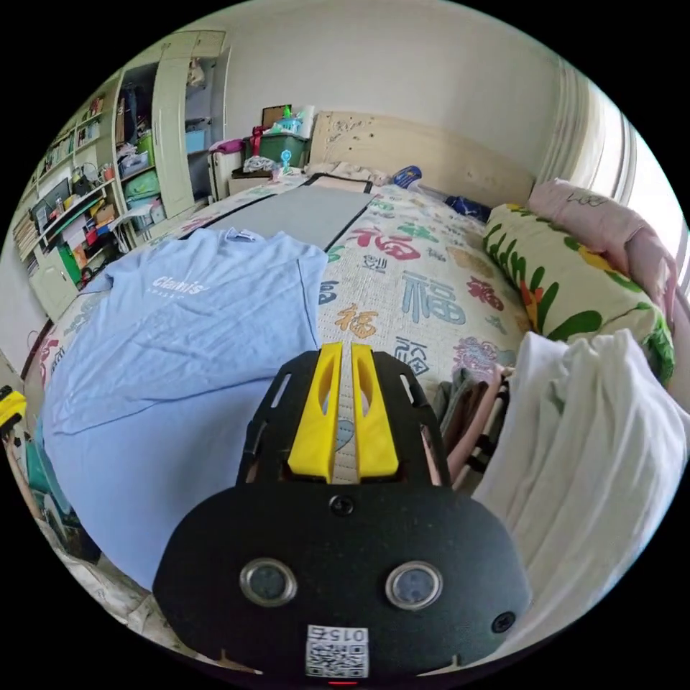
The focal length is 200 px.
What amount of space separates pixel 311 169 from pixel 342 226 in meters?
1.448

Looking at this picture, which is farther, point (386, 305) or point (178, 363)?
point (386, 305)

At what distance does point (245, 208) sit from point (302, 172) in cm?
129.9

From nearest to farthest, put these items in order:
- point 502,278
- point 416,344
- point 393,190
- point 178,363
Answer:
point 178,363
point 416,344
point 502,278
point 393,190

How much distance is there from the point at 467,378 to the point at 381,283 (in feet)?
1.041

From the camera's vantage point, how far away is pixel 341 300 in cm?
44.1

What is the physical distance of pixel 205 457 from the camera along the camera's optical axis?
0.725 ft

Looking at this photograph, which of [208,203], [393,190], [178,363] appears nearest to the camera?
[178,363]

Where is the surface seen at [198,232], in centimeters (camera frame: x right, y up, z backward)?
(-52.6, 42.0, -53.5)

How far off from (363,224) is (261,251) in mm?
464

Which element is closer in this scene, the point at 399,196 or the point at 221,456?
the point at 221,456

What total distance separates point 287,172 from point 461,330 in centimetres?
214.1

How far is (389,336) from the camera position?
40.2 cm

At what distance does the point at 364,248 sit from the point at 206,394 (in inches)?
22.94

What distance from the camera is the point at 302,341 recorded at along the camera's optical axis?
35.7 cm

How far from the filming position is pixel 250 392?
28.6 centimetres

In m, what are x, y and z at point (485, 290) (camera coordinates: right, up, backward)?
(0.476, 0.208, -0.586)

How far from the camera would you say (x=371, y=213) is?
2.830 ft

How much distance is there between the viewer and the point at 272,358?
0.323m

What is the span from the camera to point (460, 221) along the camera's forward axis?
1.130m

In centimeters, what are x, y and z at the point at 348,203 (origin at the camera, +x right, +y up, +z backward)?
(1.3, 80.3, -93.7)

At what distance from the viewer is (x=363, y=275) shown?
509mm

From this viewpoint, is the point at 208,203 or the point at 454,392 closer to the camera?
the point at 454,392
